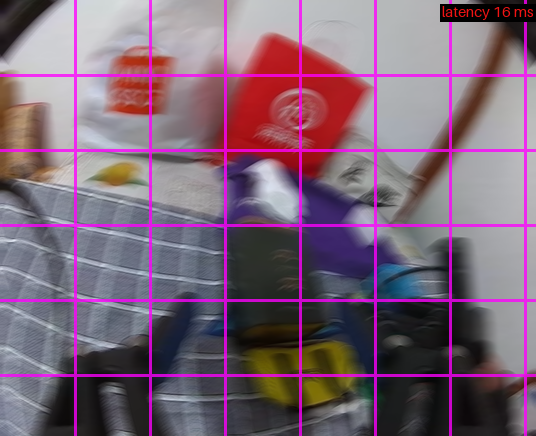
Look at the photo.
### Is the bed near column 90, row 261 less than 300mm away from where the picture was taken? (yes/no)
Yes.

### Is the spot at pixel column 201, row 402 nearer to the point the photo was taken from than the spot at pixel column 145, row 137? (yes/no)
Yes.

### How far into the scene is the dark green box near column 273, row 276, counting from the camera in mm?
189

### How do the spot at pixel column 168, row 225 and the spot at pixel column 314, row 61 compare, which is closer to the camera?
spot at pixel column 168, row 225

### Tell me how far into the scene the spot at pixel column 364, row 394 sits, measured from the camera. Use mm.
179

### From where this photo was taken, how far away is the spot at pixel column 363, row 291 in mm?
329

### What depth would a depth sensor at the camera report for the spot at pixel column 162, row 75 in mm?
227

